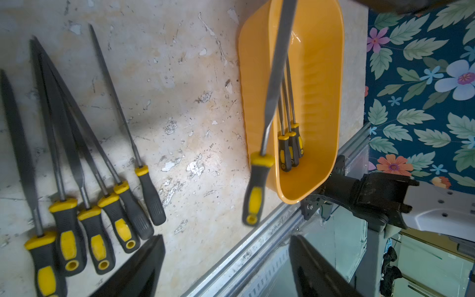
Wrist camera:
required lateral move for the black-and-yellow handle seen at (50, 282): left
Camera frame vertical offset sign from the gripper's centerline for the black-and-yellow handle seen at (50, 282): down
